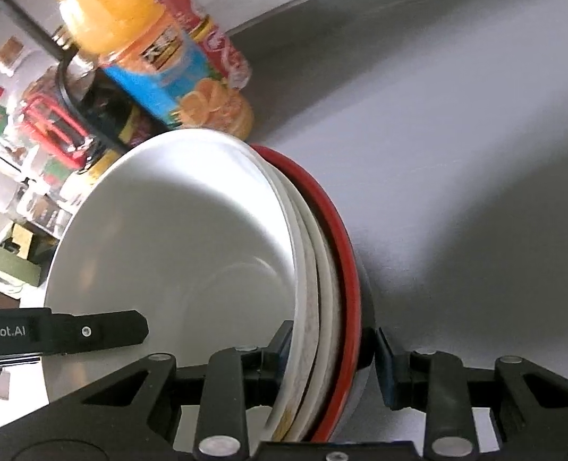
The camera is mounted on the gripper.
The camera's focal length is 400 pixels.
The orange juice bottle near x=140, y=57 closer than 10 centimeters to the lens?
No
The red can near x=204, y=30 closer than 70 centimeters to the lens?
Yes
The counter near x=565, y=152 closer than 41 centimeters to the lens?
Yes
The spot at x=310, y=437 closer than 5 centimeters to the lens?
No
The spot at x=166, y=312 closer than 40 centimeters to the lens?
Yes
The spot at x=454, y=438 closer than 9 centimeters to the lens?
Yes
